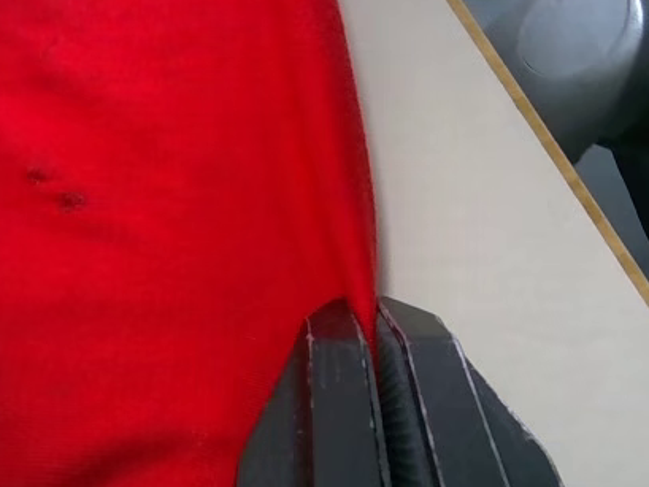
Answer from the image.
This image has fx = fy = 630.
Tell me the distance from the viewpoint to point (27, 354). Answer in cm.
9.3 cm
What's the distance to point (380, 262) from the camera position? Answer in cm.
11.4 cm
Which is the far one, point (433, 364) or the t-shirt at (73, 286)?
The t-shirt at (73, 286)
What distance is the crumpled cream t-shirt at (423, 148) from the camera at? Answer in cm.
Not in view
